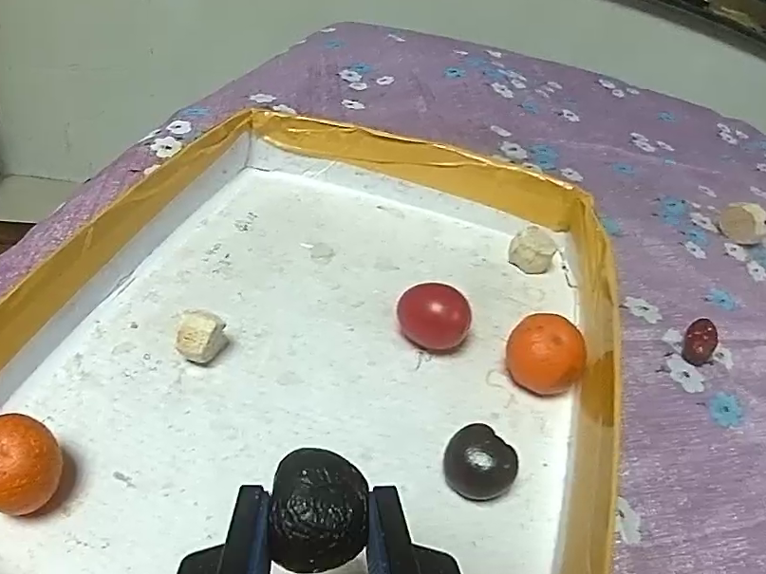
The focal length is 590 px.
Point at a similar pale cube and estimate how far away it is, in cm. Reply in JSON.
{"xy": [199, 332], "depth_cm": 22.6}
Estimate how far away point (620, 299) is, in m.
0.292
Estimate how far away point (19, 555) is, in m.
0.169
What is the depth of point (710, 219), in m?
0.377
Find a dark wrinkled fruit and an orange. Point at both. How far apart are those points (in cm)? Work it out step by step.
Dark wrinkled fruit: pixel (315, 525), depth ≈ 10.8 cm
Orange: pixel (548, 349), depth ≈ 22.3 cm
Difference in the image plane ≈ 9.9 cm
Depth difference = 22.3 - 10.8 = 11.5 cm
Straight-line distance = √(difference in the image plane² + depth difference²) = √(9.9² + 11.5²) = 15.2 cm
